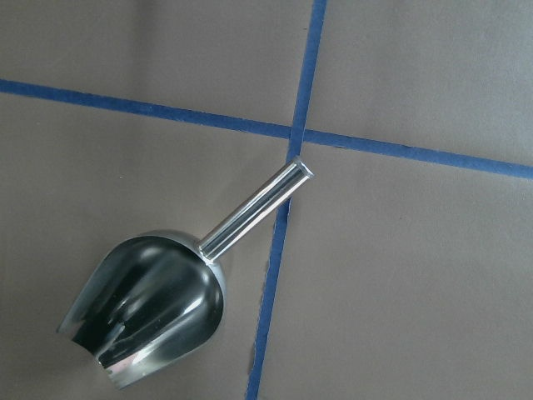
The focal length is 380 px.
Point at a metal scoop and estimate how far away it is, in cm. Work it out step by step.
Location: (149, 308)
Endpoints: (97, 361), (263, 183)
Span in pixels = √((263 − 97)² + (361 − 183)²) = 243 px
Real span ≈ 19.6 cm
Depth = focal length × real span ÷ span in pixels = 380 × 19.6 ÷ 243 = 30.7 cm
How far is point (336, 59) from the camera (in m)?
0.30
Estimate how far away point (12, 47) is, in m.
0.30
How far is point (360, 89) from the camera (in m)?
0.30
